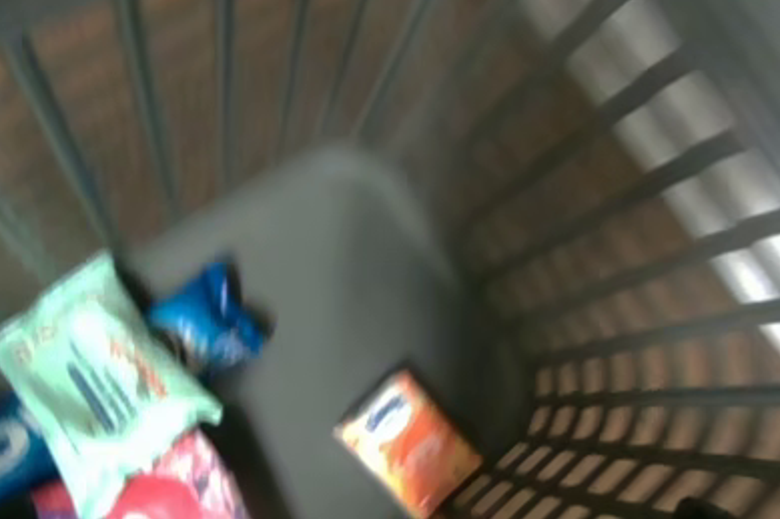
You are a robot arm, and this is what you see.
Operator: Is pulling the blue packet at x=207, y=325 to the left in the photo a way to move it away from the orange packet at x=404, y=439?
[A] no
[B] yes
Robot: B
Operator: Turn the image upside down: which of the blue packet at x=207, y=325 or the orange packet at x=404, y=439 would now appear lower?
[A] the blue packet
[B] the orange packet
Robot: A
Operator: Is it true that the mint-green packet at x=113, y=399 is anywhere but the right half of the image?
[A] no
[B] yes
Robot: B
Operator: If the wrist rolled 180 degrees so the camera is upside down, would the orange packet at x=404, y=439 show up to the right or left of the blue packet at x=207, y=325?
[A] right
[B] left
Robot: B
